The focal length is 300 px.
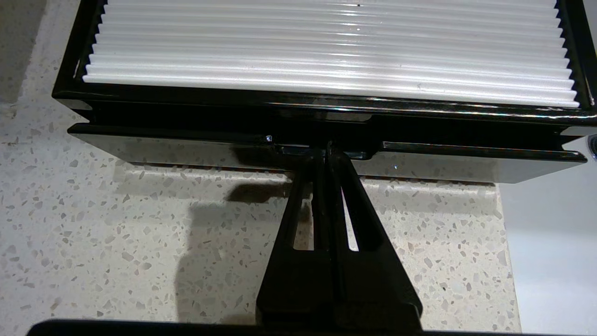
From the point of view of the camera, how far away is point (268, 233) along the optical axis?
0.568 feet

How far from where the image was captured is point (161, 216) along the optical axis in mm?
175

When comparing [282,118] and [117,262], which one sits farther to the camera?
[117,262]

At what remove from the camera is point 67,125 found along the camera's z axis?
0.19 m

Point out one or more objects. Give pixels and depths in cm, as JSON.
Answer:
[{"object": "pale speckled stone counter", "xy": [116, 233], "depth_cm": 17.2}, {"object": "box", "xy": [327, 112], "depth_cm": 11.8}]

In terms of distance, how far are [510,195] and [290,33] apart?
31.4cm

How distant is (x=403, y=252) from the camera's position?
0.17 meters

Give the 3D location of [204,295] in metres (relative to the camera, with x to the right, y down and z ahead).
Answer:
(-0.051, 0.066, 0.163)

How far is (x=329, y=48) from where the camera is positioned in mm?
127

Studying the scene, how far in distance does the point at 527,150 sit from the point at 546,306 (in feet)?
0.82

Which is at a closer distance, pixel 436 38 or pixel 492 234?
pixel 436 38

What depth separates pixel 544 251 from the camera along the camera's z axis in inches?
12.13

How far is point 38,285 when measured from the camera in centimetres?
16.4

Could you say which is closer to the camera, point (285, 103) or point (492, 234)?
point (285, 103)

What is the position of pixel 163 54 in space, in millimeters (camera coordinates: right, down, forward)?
(-56, -49, 126)

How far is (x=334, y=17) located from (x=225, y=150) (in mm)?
76

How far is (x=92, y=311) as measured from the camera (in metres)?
0.16

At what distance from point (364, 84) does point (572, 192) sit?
353mm
